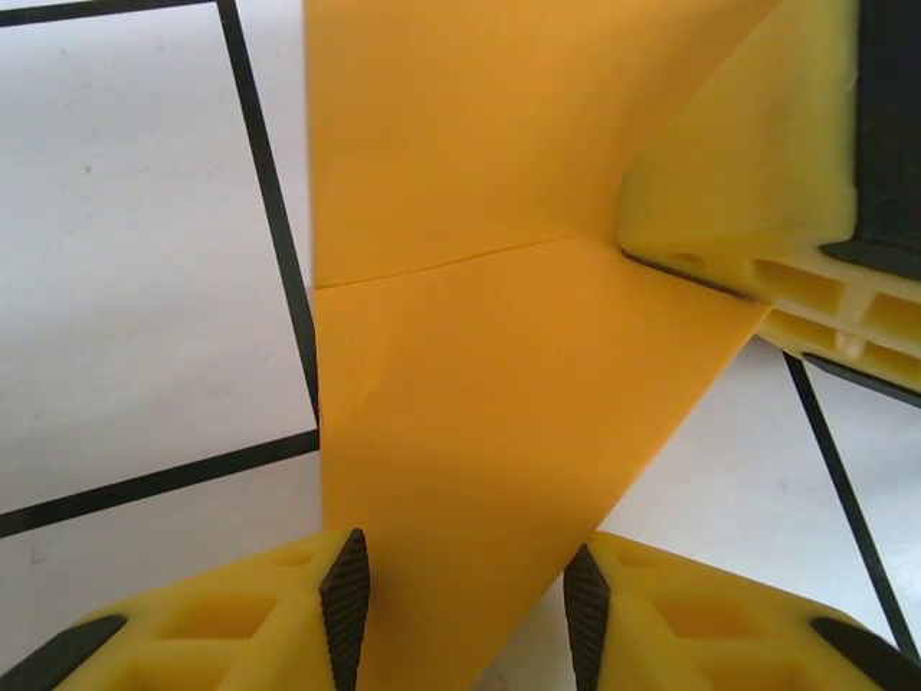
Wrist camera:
1. Along the gripper's pointing direction, would the orange-yellow paper sheet located at (510, 367) lie beyond a 0.5 inches advance?
A. Yes
B. No
A
2. In the tool frame, what's the up-or-down component of the offset to the orange-yellow paper sheet located at (510, 367) from the tool axis? Give it in inches.
0.8 inches up
3. How far laterally do the gripper fingers have to travel to be aligned with the orange-yellow paper sheet located at (510, 367)? Give it in inches.
0.3 inches to the right
